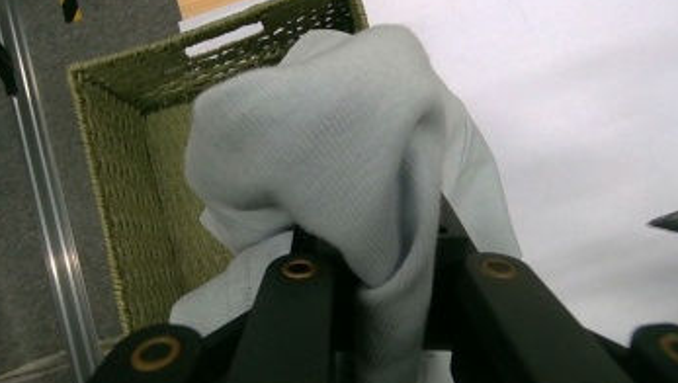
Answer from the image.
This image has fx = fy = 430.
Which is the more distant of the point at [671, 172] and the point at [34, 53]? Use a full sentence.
Of the pair the point at [671, 172] and the point at [34, 53], the one farther out is the point at [34, 53].
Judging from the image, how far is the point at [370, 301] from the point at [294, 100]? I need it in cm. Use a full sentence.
The segment joining the point at [370, 301] and the point at [294, 100] has a length of 3.9cm.
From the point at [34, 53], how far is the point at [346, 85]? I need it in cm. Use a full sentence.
The vector from the point at [34, 53] to the point at [346, 85] has a length of 141.9cm.
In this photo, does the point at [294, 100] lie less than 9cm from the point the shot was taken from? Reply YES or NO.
YES
